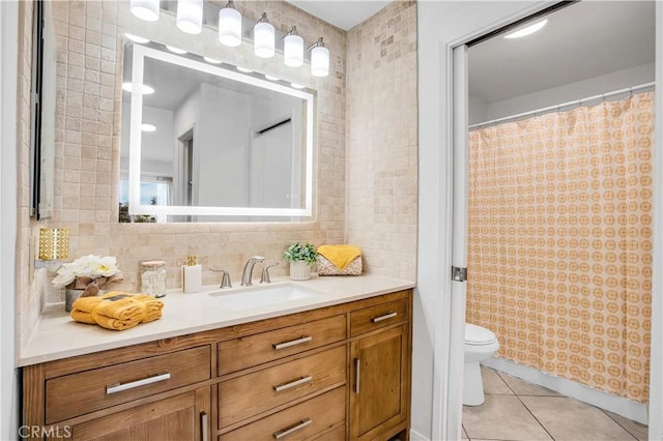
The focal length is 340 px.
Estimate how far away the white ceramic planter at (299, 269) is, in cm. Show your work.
Opposite edges: (289, 270), (311, 270)
Real size ~ 12.4 cm
Size in pixels = 311 - 289 = 22 px
Depth = focal length * real size / size in pixels = 340 * 12.4 / 22 = 191.6 cm
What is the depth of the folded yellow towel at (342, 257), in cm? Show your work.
Opposite edges: (317, 252), (362, 252)
Real size ~ 26.3 cm
Size in pixels = 362 - 317 = 45 px
Depth = focal length * real size / size in pixels = 340 * 26.3 / 45 = 198.7 cm
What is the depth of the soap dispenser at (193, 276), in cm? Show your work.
Opposite edges: (191, 255), (192, 293)
Real size ~ 17.7 cm
Size in pixels = sqrt((192 - 191)**2 + (293 - 255)**2) = 38 px
Depth = focal length * real size / size in pixels = 340 * 17.7 / 38 = 158.4 cm
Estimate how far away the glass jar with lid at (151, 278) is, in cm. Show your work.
Opposite edges: (154, 260), (154, 297)
Real size ~ 16.0 cm
Size in pixels = 297 - 260 = 37 px
Depth = focal length * real size / size in pixels = 340 * 16.0 / 37 = 147.0 cm
